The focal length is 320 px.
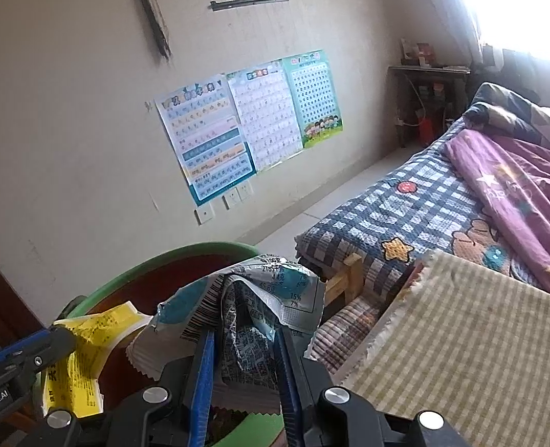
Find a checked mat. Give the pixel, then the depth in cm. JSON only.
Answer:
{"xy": [498, 375], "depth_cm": 17.9}

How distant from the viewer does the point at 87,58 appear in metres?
1.01

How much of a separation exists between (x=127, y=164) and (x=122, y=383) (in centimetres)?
117.8

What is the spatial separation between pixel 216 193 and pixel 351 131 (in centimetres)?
115.1

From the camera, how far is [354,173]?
2314 millimetres

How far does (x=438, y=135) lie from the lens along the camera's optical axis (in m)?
2.38

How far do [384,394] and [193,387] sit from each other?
182mm

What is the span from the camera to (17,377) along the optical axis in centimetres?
9.2

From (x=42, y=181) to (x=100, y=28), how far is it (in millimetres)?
700

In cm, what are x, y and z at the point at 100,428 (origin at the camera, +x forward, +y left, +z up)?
(5.7, 4.3, -5.1)

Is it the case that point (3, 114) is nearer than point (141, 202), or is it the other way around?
point (3, 114)

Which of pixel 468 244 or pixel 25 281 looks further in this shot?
pixel 25 281

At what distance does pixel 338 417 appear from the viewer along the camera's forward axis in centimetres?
6.4

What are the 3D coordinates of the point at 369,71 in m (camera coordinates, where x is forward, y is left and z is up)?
(2.150, -0.743, 1.177)

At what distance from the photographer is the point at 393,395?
0.20 metres

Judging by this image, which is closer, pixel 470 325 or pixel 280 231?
pixel 470 325

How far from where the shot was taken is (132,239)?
1379 mm

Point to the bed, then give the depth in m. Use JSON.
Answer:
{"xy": [421, 216], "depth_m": 0.917}

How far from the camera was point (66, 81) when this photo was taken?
0.99 metres

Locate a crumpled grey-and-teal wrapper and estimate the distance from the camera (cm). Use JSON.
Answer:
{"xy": [252, 292], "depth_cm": 11.0}
